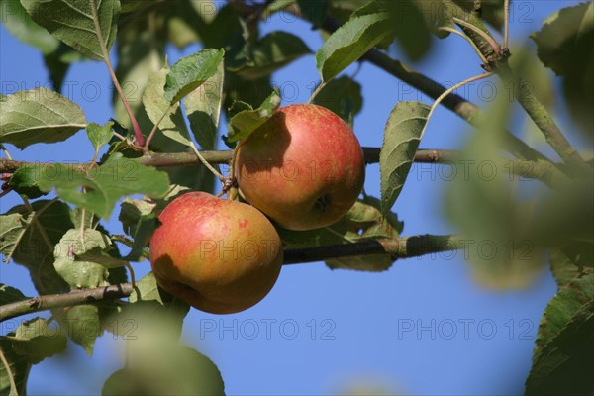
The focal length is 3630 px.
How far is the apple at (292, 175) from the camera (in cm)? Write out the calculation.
Opposite edges: (234, 167), (365, 167)
True size ≈ 6.4 cm
Size in pixels = 365 − 234 = 131 px
Distance from the camera = focal length × true size ÷ size in pixels = 3630 × 6.4 ÷ 131 = 177.3 cm
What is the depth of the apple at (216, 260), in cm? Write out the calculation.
Opposite edges: (149, 252), (283, 252)
True size ≈ 6.5 cm
Size in pixels = 283 − 149 = 134 px
Distance from the camera = focal length × true size ÷ size in pixels = 3630 × 6.5 ÷ 134 = 176.1 cm
